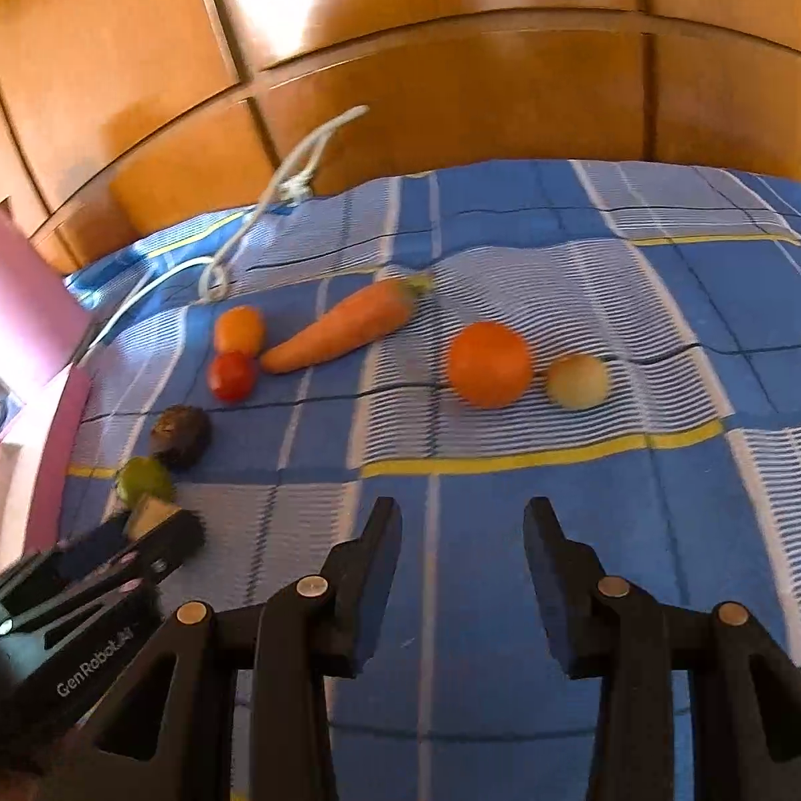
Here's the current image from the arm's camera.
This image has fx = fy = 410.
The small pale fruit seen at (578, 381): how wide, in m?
0.029 metres.
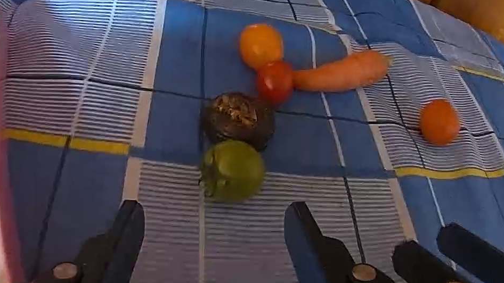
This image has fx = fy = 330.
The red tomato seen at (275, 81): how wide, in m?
0.025 metres.
